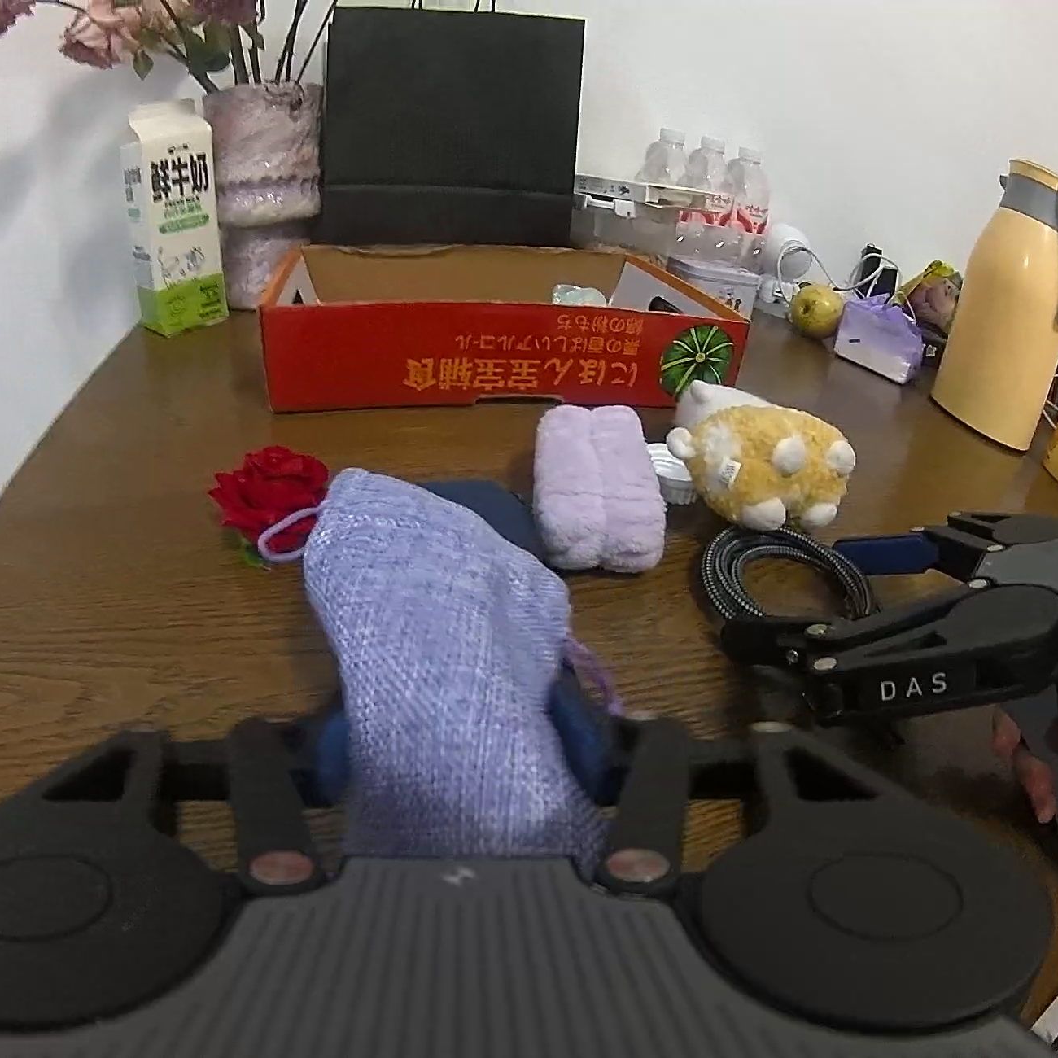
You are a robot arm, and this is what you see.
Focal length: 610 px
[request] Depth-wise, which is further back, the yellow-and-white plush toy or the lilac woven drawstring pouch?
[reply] yellow-and-white plush toy
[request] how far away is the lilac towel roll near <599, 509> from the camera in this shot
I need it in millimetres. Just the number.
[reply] 237
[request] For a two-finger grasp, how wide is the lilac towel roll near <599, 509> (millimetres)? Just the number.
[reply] 53
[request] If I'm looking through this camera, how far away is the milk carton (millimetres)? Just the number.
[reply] 413
